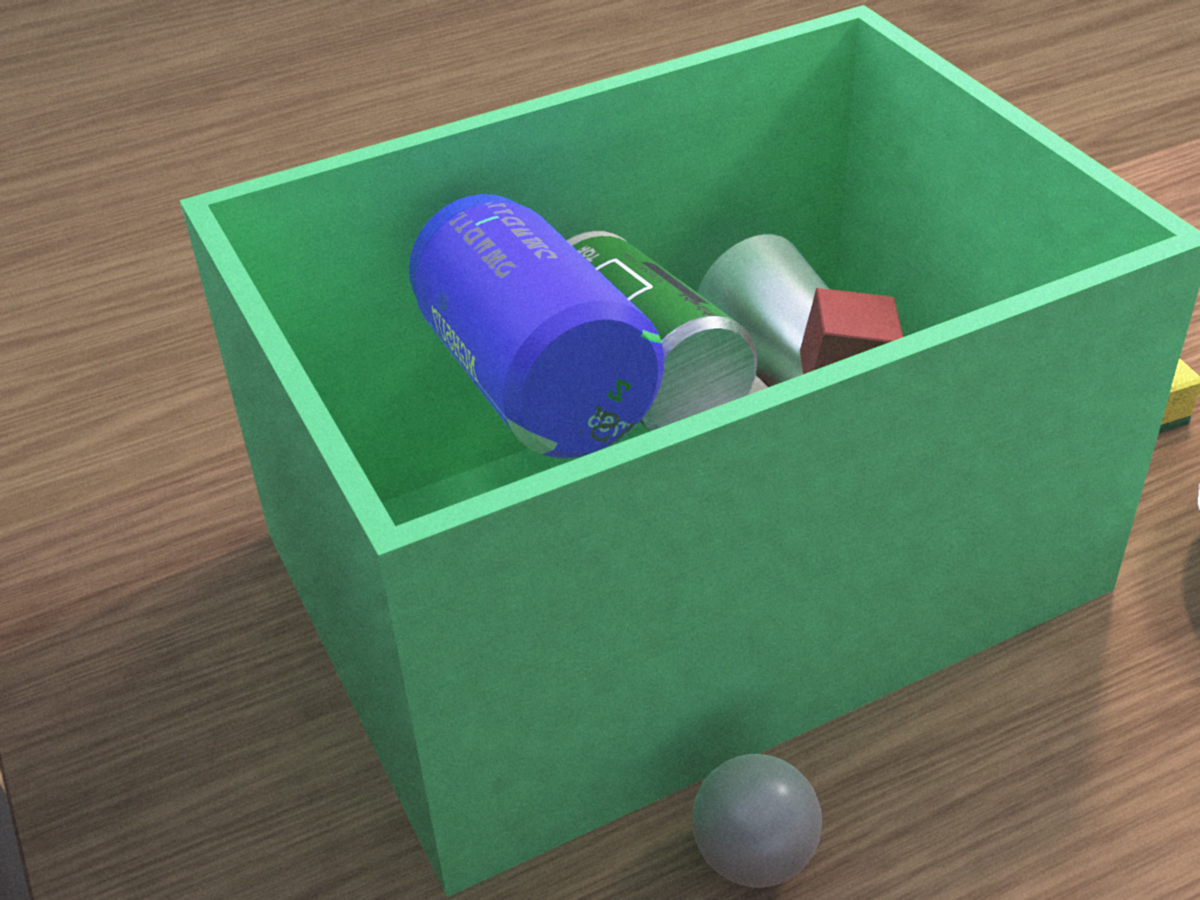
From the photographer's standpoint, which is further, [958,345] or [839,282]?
[839,282]

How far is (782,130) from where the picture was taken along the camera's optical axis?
2.704 feet

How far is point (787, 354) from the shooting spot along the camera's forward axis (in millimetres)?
778

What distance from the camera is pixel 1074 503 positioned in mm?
713

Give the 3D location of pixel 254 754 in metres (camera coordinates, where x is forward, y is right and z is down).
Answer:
(0.727, -0.168, 0.148)

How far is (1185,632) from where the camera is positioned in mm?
761

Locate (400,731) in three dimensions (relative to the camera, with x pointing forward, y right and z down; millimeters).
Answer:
(620, -83, 117)

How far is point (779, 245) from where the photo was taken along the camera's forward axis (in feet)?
2.69

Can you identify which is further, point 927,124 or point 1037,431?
point 927,124

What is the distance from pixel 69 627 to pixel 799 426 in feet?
1.41

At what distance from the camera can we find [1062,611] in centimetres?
77.2

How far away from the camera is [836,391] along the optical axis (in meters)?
0.58

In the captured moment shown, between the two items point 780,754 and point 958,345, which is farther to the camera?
point 780,754

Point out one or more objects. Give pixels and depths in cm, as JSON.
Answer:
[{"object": "jar", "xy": [535, 326], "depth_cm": 62.5}]

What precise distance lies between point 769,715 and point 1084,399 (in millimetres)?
203

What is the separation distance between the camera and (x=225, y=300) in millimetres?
664

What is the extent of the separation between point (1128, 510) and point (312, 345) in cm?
41.8

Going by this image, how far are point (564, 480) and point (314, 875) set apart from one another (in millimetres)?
254
